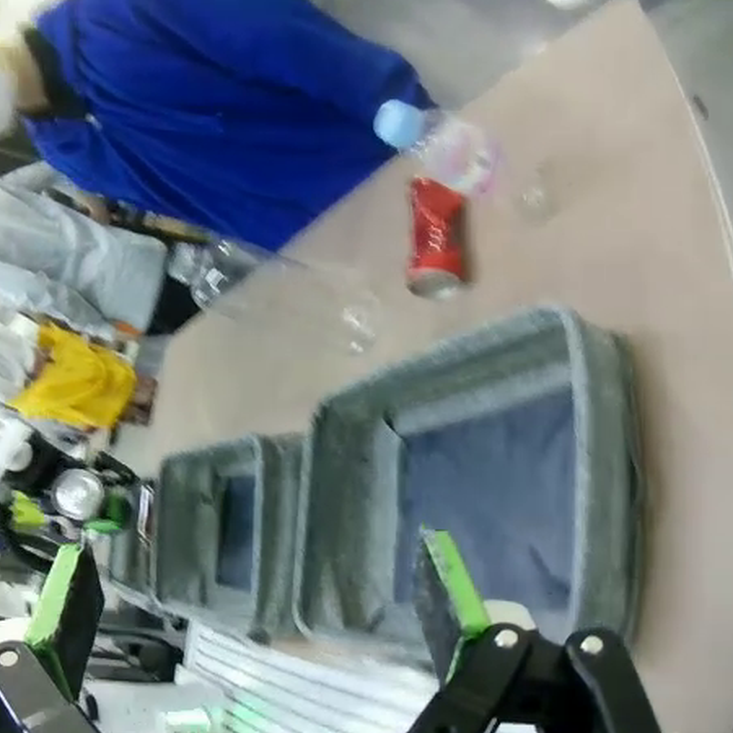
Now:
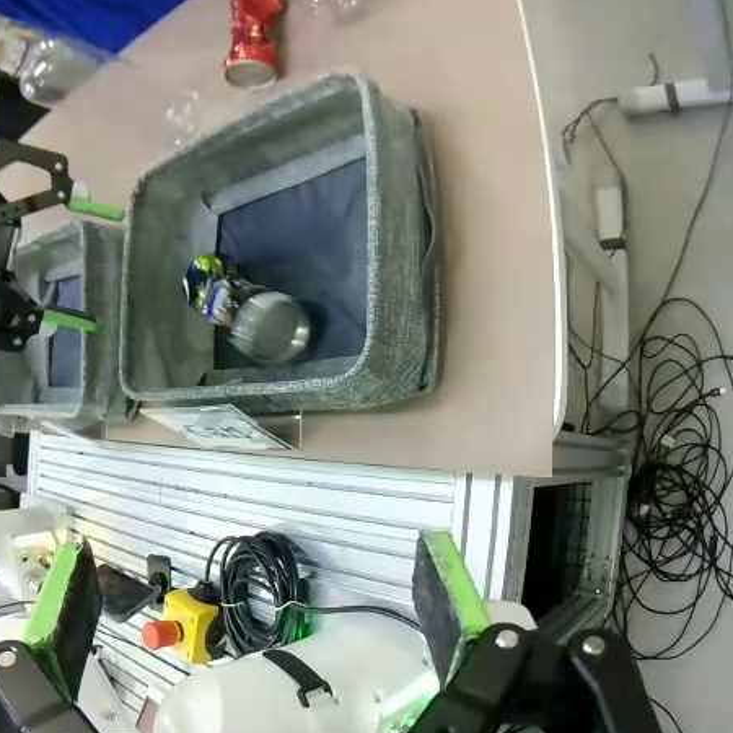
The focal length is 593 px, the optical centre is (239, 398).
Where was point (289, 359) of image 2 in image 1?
hidden
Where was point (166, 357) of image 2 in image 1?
[343, 588]
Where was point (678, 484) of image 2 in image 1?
out of view
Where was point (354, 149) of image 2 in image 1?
[552, 377]
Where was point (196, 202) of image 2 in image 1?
[378, 422]
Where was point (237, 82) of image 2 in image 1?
[420, 291]
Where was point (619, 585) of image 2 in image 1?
out of view
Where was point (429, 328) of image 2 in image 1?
[628, 588]
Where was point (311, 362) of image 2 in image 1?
hidden
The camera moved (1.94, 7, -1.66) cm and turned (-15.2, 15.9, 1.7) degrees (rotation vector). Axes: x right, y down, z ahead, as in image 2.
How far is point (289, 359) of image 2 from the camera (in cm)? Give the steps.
Match in image 1: hidden, so can't triangulate
Depth ≈ 48.5 cm
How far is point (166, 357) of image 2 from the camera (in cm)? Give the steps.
Match in image 1: (343, 588)
Lens distortion: too large to triangulate
Depth ≈ 57.2 cm
